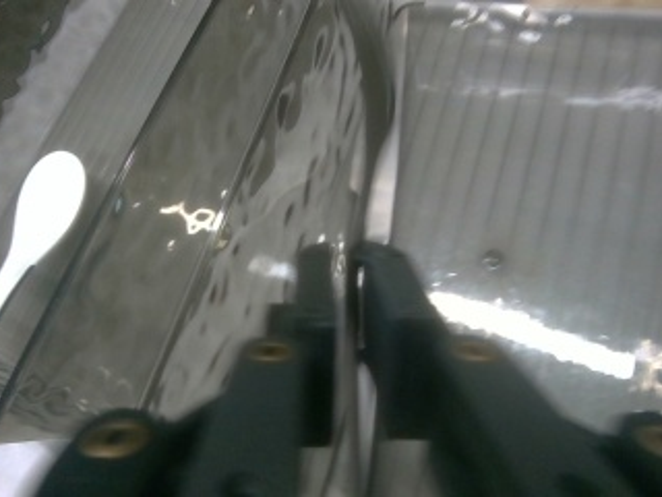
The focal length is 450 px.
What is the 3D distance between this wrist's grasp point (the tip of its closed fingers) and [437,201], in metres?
0.100

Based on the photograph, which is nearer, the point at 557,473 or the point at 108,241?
the point at 557,473

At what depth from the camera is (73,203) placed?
0.224 m

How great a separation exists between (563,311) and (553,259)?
21 millimetres

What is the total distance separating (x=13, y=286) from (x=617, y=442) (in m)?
0.234

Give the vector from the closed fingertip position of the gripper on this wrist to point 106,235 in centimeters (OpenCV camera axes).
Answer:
(-7.4, -1.1, 2.7)

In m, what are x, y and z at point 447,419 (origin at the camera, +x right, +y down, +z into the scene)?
(0.016, 0.023, 0.062)

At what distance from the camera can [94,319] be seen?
146 mm

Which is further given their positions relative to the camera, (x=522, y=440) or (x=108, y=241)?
(x=108, y=241)

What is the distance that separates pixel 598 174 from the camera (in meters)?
0.188

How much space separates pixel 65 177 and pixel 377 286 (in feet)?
0.706

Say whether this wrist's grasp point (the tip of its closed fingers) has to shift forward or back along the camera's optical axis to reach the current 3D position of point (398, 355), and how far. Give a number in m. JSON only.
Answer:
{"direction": "back", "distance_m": 0.040}

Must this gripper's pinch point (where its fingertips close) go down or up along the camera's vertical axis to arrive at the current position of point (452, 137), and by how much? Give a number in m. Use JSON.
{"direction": "up", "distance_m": 0.057}

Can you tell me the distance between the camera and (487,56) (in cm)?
21.8

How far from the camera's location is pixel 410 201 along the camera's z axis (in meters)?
0.202

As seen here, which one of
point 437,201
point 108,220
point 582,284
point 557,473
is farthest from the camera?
point 437,201

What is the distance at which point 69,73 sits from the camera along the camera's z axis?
27.0cm

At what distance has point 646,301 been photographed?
0.552ft

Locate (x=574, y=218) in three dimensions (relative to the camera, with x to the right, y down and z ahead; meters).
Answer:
(0.097, -0.012, 0.184)

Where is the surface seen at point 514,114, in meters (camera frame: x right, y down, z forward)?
(0.081, -0.060, 0.205)

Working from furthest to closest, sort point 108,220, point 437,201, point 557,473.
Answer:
point 437,201 > point 108,220 > point 557,473

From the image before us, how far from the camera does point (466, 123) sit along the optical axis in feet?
0.684

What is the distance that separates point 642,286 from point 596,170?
0.050 meters

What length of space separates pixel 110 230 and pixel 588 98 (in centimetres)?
20.0

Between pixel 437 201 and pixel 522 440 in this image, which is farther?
pixel 437 201

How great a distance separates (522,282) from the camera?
0.180 m

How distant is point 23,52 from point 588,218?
300 millimetres
